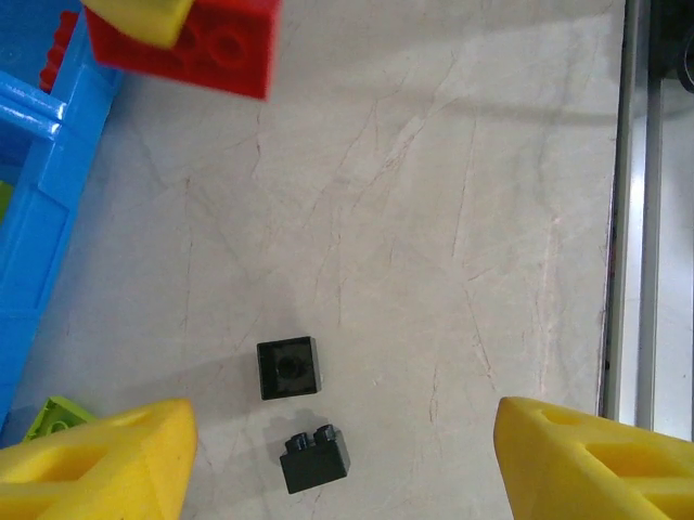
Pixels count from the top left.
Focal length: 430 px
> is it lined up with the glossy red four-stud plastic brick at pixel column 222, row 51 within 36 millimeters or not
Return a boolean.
false
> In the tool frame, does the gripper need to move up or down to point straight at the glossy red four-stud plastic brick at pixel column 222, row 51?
up
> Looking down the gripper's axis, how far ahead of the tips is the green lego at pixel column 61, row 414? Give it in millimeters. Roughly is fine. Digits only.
121
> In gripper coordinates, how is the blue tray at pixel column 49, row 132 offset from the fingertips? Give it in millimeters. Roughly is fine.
left: 169, then up: 32, then forward: 184
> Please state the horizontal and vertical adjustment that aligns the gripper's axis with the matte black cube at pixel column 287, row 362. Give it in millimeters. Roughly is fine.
left: 30, then down: 84
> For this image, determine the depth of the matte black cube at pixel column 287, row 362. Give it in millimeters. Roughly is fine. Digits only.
240
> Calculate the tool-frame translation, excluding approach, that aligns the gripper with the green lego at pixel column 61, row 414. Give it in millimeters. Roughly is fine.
left: 170, then down: 123
